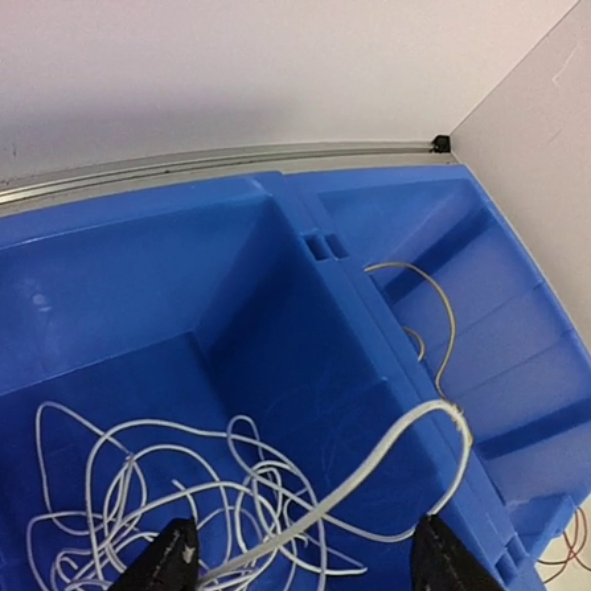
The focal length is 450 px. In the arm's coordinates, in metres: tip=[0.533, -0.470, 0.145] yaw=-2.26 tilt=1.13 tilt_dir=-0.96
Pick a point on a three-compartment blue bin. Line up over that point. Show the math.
Three-compartment blue bin: at (205, 303)
Spot straight below the gripper: (173, 558)
Gap right in the picture ≈ -0.009 m (measured parallel to the ground, though from here the point appears right of the landing spot)
Gap up in the picture ≈ 0.116 m
Picture right, in the arm's axes = (cos(yaw), sin(yaw)) = (cos(-2.26), sin(-2.26)) = (-0.636, -0.772)
Picture up, in the arm's axes = (-sin(yaw), cos(yaw)) = (0.772, -0.636)
Move = gap right · picture right + gap up · picture up = -0.009 · (-0.636, -0.772) + 0.116 · (0.772, -0.636) = (0.095, -0.067) m
New position = tip + move = (0.533, -0.470) + (0.095, -0.067) = (0.628, -0.537) m
Length of the move = √(0.095² + (-0.067)²) = 0.116 m
Lined up already (within 0.02 m)? 0.116 ≥ 0.02, so no
